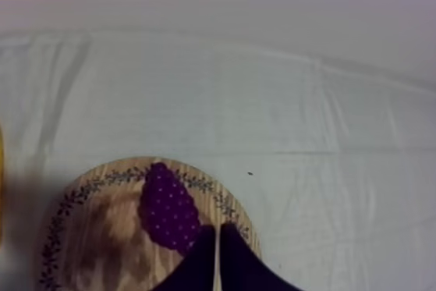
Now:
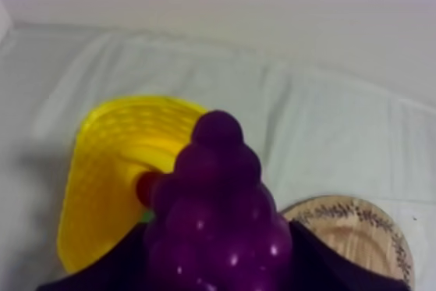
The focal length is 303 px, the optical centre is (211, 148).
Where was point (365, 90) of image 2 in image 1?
[173, 45]
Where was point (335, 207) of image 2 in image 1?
[130, 170]
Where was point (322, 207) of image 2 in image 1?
[114, 172]
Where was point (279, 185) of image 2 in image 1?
[67, 155]
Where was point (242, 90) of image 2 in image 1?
[34, 69]
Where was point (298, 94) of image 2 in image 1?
[91, 62]
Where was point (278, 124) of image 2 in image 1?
[66, 95]
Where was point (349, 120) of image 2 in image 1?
[150, 78]
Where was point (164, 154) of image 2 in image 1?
out of view
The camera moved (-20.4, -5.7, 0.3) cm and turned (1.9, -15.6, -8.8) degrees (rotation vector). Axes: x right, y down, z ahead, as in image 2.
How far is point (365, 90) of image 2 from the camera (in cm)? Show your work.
Match in image 1: (173, 45)
Lens distortion: too large to triangulate
Estimated depth ≈ 54.7 cm
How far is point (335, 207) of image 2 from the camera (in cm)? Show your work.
Match in image 1: (130, 170)
Lens distortion: too large to triangulate
Estimated depth ≈ 45.7 cm
